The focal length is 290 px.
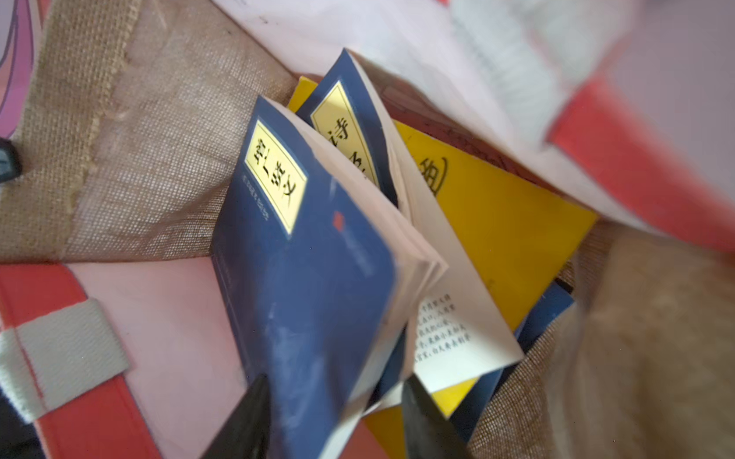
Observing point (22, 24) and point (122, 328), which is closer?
point (122, 328)

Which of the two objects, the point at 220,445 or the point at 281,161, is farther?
the point at 281,161

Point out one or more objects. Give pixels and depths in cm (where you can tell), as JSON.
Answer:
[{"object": "navy book", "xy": [309, 286], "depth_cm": 11.8}, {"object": "yellow book", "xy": [500, 233]}]

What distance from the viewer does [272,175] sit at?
0.150 m

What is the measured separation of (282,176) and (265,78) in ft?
0.299

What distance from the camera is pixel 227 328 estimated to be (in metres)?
0.185

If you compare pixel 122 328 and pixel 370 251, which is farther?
pixel 122 328

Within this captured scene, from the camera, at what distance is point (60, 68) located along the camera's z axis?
0.395ft

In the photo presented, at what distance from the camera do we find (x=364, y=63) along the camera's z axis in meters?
0.153

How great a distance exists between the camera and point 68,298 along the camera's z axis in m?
0.140

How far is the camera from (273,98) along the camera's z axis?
204mm

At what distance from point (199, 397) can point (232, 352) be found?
0.104 ft

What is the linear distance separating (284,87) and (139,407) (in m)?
0.196

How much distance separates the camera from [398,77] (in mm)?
149

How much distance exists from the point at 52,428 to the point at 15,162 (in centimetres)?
11.7

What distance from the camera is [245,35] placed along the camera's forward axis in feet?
0.555

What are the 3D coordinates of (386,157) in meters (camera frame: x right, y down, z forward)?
(0.007, -0.029, 0.128)

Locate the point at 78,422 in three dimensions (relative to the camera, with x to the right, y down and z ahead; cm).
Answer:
(-11.7, 7.3, 10.9)
